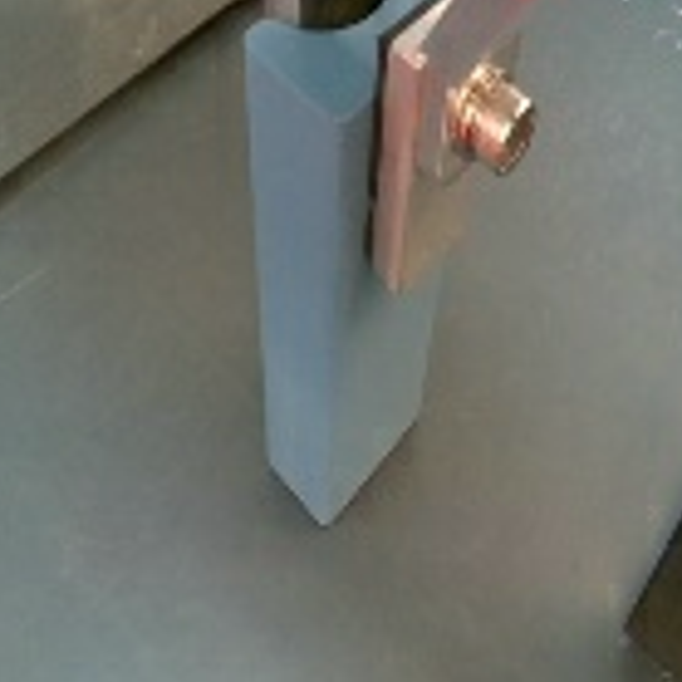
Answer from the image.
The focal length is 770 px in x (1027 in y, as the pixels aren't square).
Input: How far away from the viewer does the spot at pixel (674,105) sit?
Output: approx. 27.4 cm
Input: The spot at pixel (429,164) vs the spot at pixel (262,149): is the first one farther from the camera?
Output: no
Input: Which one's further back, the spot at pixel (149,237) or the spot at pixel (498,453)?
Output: the spot at pixel (149,237)
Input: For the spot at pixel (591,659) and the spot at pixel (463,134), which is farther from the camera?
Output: the spot at pixel (591,659)
